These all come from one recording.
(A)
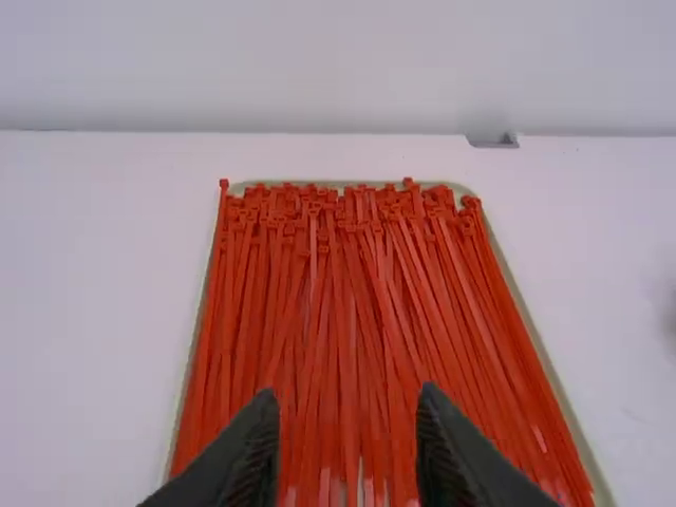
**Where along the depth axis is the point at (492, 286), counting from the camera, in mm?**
350 mm.

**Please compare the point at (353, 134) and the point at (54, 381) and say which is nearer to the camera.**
The point at (54, 381).

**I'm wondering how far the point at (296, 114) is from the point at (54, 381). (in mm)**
388 mm.

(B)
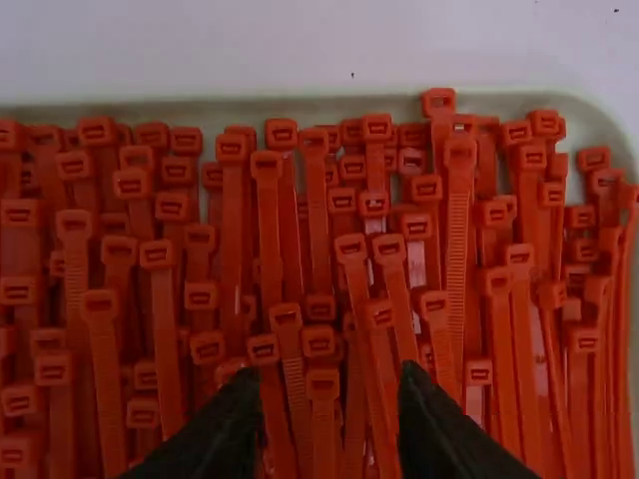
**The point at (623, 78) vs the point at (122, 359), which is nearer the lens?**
The point at (122, 359).

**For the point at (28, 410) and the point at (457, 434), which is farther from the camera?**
The point at (28, 410).

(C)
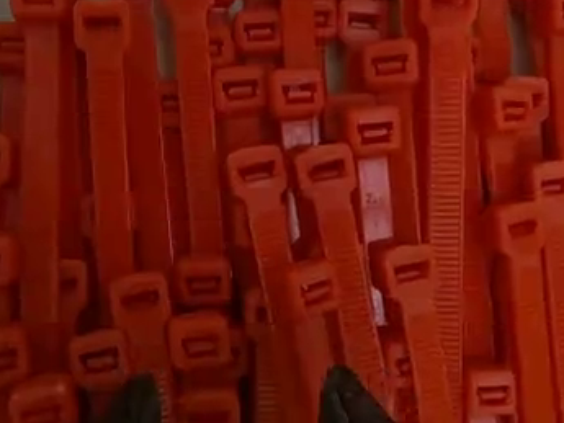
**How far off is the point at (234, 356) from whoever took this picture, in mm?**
105 mm.

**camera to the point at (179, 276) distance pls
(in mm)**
104 mm.

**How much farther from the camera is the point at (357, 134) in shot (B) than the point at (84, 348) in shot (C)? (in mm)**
26 mm.

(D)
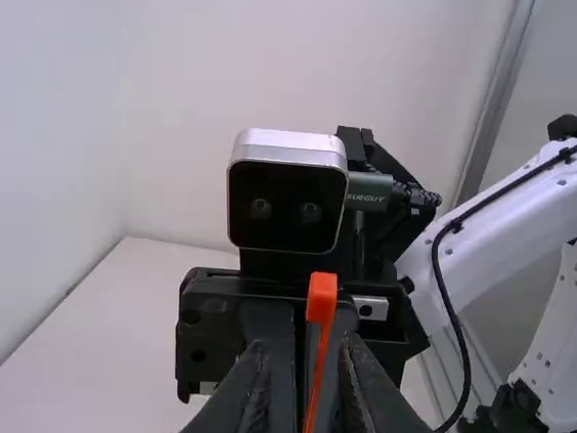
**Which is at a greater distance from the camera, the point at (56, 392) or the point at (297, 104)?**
The point at (297, 104).

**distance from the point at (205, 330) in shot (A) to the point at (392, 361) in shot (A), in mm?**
136 mm.

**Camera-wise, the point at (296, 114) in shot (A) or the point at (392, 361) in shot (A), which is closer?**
The point at (392, 361) in shot (A).

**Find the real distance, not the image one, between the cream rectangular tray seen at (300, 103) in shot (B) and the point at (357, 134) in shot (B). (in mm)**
20 mm.

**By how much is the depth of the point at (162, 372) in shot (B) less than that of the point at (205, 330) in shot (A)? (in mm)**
191 mm.

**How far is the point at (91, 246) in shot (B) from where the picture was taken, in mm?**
108 mm.

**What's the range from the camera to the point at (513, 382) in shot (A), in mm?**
290 mm.

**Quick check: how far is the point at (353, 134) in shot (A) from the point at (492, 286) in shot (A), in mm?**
280 mm.

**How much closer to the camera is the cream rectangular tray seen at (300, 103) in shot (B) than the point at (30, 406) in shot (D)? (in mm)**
432 mm.

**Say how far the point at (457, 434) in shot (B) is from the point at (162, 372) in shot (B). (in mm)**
80 mm.

